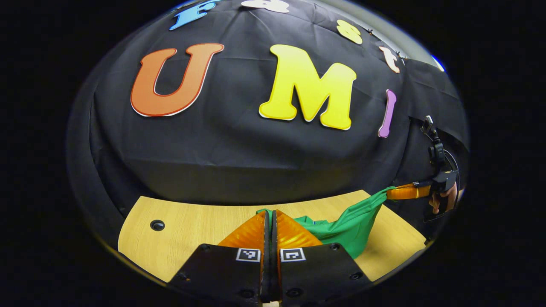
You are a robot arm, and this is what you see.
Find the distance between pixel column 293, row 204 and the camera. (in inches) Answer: 19.2 inches
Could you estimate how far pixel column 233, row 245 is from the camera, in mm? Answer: 74 millimeters
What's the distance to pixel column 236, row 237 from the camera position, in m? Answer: 0.086 meters
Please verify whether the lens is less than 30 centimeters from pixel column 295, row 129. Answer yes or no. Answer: No
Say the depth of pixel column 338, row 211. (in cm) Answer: 44.7 centimeters
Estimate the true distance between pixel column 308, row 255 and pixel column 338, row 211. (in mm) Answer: 489 millimeters
